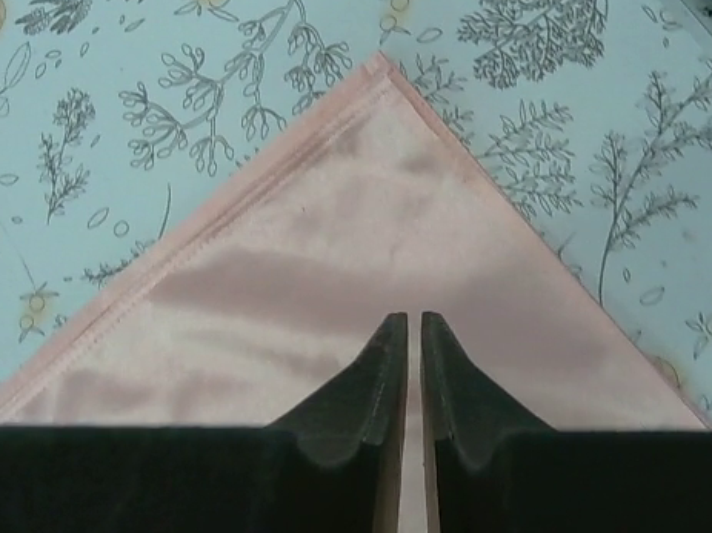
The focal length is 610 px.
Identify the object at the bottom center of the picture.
It is a dark two-fingered gripper, with its pointed fingers nearly closed.
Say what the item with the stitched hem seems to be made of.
Woven fabric, possibly cotton.
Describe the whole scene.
A pale pink cloth with hemmed edges lies on a light blue surface printed with dark sketches of plants, one corner pointing toward the top of the view. A dark gripper reaches in from the bottom over the cloth, and soft shadows fall across the fabric.
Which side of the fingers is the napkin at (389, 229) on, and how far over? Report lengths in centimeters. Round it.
Left: 1 cm.
